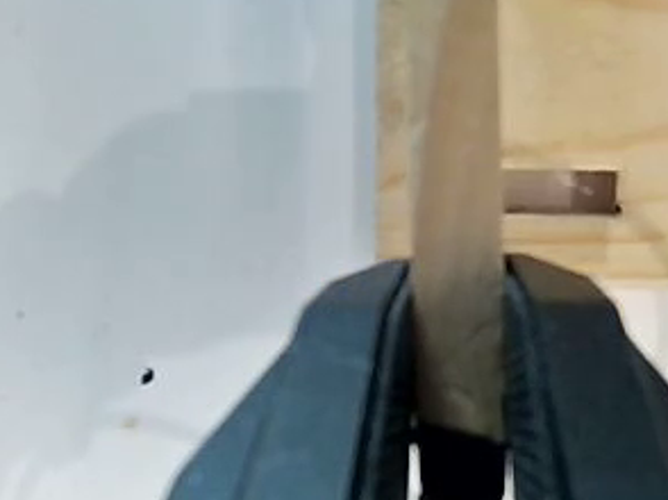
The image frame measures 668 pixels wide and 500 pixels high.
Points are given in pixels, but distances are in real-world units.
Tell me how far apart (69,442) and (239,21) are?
0.14 metres

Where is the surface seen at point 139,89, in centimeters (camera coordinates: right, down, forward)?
(-6.1, -5.1, 23.3)

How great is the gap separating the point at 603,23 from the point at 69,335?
188 mm

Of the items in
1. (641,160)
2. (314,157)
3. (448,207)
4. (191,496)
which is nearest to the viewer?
(191,496)

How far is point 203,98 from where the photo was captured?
0.23 meters

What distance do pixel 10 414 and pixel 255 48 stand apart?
5.53 inches

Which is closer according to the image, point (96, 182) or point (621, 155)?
point (621, 155)

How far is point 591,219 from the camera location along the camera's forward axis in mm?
180

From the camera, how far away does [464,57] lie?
0.08 metres

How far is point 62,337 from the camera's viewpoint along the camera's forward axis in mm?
235

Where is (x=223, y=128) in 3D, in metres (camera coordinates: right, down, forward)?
(-0.034, -0.039, 0.228)

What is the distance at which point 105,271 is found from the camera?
234mm

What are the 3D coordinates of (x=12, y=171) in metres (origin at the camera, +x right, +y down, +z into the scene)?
(-0.102, -0.025, 0.240)

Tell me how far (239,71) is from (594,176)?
0.382ft

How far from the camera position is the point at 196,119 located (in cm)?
23.0

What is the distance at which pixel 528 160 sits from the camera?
0.18 meters

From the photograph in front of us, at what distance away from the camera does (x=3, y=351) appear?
0.24 metres

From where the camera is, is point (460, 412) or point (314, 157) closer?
point (460, 412)

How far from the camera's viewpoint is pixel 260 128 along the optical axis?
225 mm

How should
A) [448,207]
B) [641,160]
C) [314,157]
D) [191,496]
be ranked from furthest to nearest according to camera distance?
1. [314,157]
2. [641,160]
3. [448,207]
4. [191,496]

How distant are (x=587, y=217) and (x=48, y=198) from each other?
16.9 centimetres

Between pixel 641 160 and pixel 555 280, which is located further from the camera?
pixel 641 160
